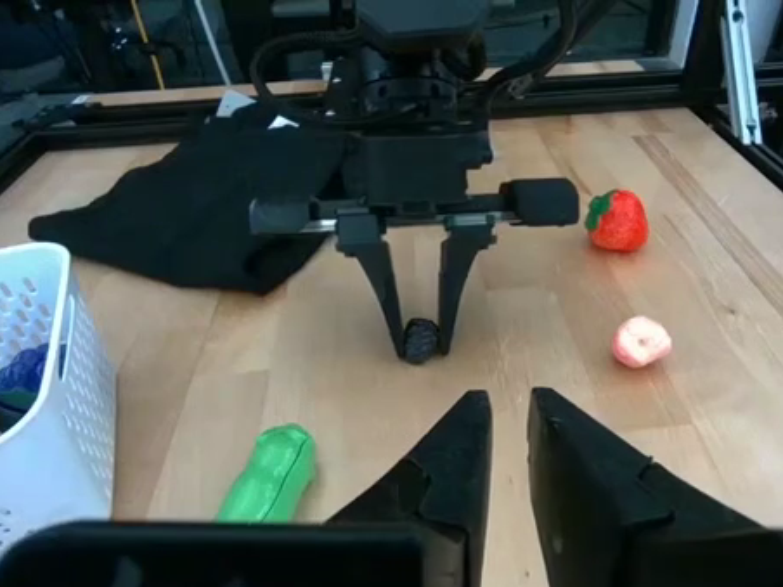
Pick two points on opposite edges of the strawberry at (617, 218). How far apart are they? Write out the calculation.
Physical span ~ 4.2 cm
Edge pixels: (617, 191), (617, 250)
Apparent span = 250 - 191 = 59 px
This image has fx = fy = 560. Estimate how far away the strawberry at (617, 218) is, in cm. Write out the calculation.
Distance from the camera = focal length * physical span / apparent span = 560 * 4.2 / 59 = 39.9 cm
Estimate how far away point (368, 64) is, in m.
0.296
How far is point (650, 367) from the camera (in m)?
0.333
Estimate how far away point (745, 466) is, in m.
0.281
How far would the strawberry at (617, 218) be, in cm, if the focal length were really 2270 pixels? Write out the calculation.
Distance from the camera = focal length * physical span / apparent span = 2270 * 4.2 / 59 = 161.6 cm
